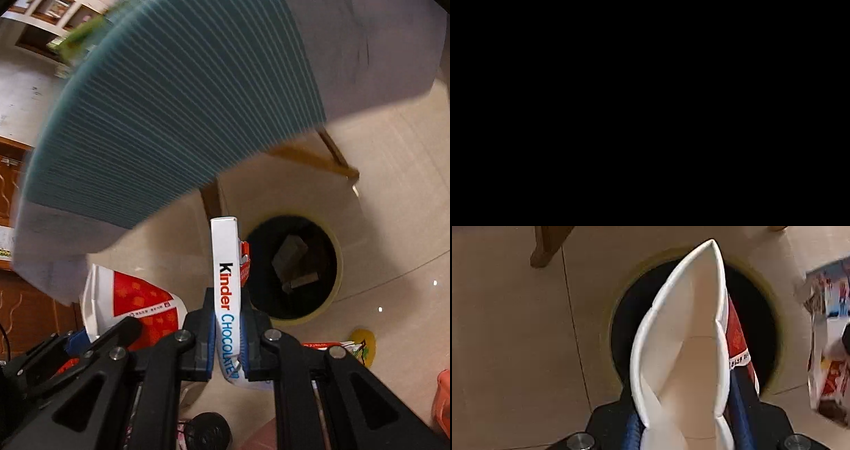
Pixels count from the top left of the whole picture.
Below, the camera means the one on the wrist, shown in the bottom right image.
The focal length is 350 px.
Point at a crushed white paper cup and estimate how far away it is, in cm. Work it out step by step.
Position in the image: (685, 377)
Edges: (631, 395), (729, 390)
Size in the image = sqrt((729 - 631)^2 + (395 - 390)^2) = 98 px
Actual size: about 2.6 cm
Distance from the camera = focal length * actual size / size in the image = 350 * 2.6 / 98 = 9.3 cm
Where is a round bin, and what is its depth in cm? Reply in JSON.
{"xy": [607, 326], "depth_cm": 40.8}
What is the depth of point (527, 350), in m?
0.63
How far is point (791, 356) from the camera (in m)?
0.65
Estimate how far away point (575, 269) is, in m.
0.67
